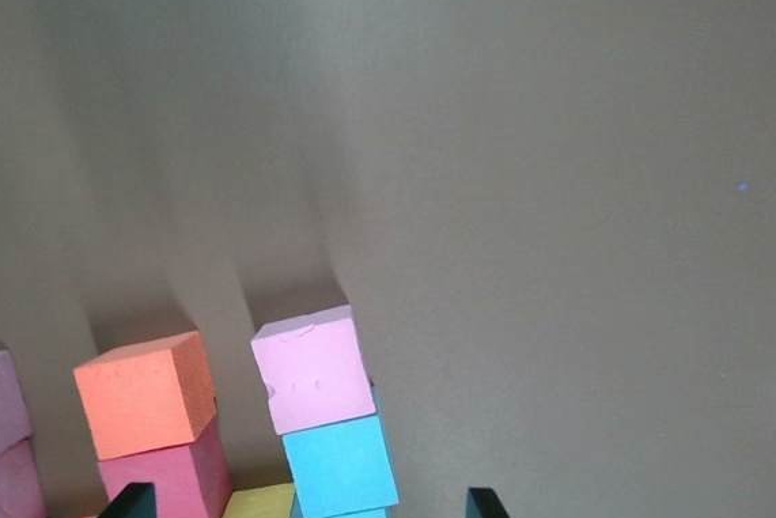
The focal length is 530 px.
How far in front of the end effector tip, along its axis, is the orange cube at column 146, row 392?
Approximately 15.0 centimeters.
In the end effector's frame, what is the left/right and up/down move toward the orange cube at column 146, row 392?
10.9 centimeters left, 0.3 centimeters up.
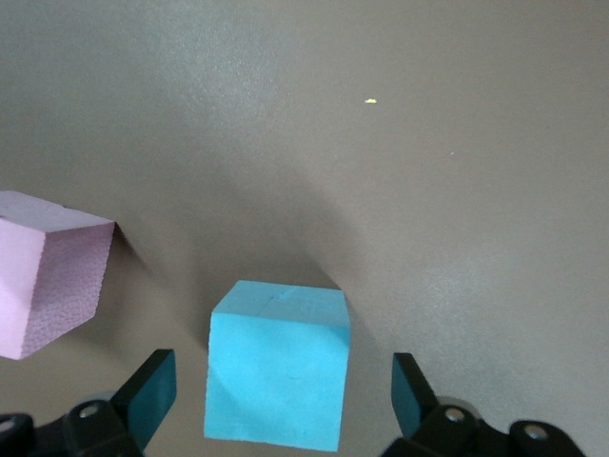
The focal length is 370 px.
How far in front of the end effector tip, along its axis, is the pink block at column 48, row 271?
Approximately 0.5 centimeters.
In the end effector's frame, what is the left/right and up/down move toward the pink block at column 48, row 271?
10.7 centimeters left, 4.4 centimeters up.
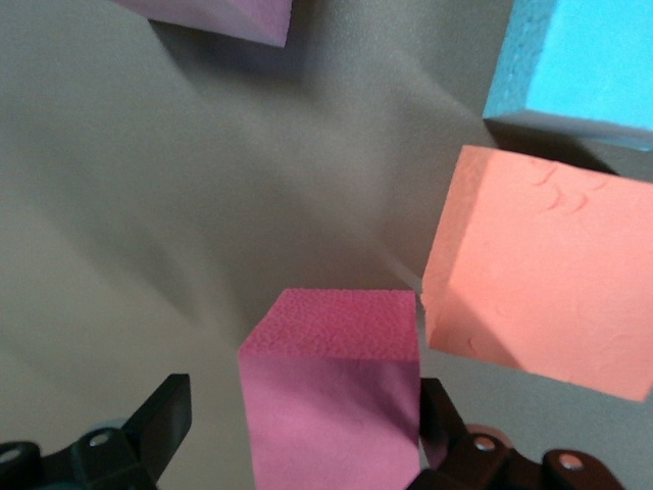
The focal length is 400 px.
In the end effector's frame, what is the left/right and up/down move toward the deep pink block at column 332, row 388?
1.1 centimeters right, 2.1 centimeters up.
